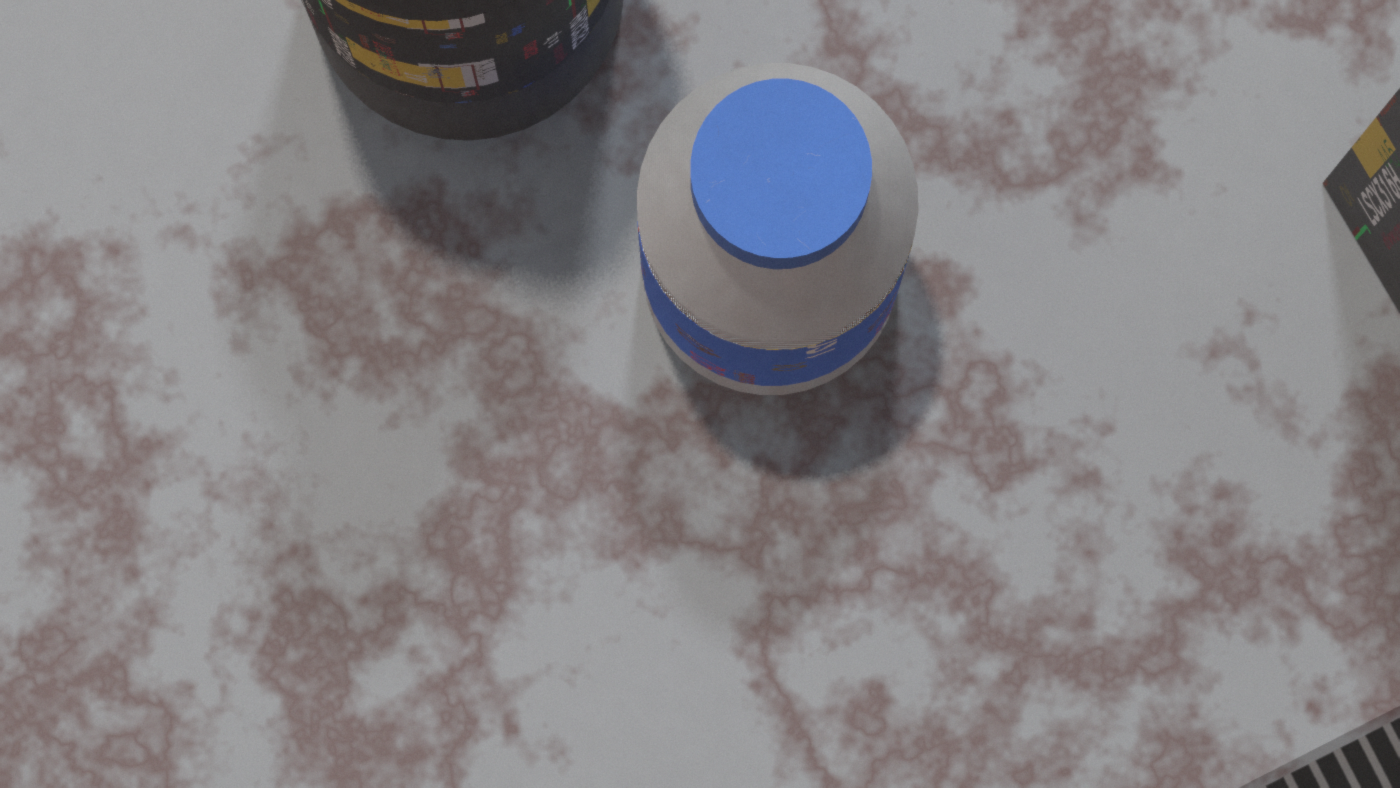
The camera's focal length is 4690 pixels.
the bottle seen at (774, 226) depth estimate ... 30 inches.
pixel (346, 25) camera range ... 32 inches.
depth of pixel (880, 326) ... 34 inches.
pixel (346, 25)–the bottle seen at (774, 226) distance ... 3 inches.
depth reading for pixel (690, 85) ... 35 inches.
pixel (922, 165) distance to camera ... 35 inches.
